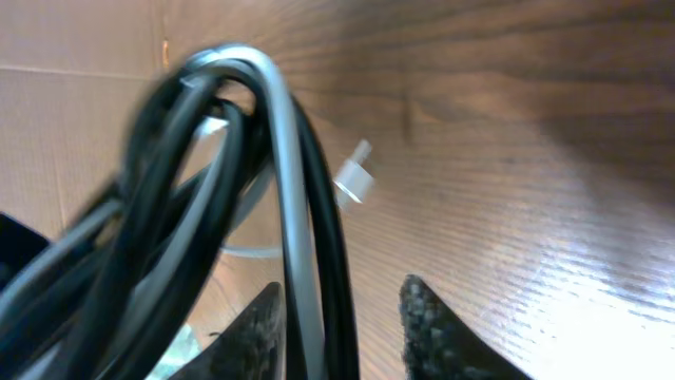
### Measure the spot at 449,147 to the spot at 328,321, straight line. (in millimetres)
approx. 105 millimetres

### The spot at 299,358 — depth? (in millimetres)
approx. 82 millimetres

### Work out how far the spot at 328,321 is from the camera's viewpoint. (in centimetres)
approx. 8.6 centimetres

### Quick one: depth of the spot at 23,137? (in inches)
approx. 25.5 inches

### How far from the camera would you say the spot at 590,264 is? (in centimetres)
approx. 11.5 centimetres

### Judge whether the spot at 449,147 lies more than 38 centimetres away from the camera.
no

